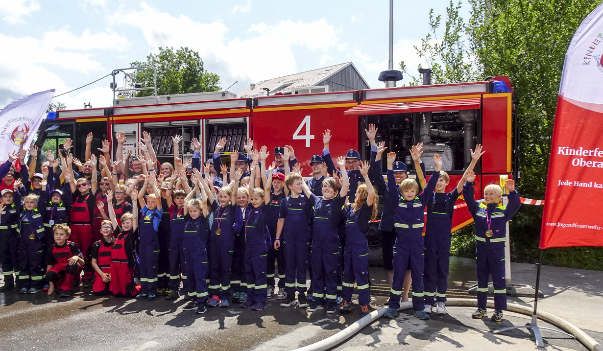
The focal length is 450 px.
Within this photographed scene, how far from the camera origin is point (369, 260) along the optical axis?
845 centimetres

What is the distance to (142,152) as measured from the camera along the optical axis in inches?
386

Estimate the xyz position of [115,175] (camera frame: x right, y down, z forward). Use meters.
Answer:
(-3.18, -0.01, 7.66)

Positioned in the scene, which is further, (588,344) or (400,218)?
(400,218)

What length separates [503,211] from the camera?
5.47m

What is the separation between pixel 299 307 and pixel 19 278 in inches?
158

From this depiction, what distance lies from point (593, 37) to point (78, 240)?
23.3ft

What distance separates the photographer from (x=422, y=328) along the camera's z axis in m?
4.98

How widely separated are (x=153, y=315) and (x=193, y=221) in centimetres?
122

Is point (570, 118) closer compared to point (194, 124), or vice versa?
point (570, 118)

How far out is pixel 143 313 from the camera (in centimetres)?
541

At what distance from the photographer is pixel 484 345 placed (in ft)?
14.6

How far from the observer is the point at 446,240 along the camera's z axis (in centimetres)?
561

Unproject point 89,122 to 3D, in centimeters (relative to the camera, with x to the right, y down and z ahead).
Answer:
(-503, -127, 1062)

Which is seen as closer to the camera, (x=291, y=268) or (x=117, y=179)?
(x=291, y=268)

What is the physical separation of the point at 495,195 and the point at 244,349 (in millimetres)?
3446

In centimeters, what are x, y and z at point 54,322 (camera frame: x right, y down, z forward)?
(-277, 165, 501)

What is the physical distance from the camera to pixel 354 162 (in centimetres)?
599

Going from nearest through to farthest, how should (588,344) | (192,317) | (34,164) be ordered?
(588,344)
(192,317)
(34,164)

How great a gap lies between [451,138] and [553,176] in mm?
3619

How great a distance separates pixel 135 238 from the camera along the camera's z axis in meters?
6.33

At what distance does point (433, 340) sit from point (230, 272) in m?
2.69

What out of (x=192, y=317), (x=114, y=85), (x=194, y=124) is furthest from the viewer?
(x=114, y=85)
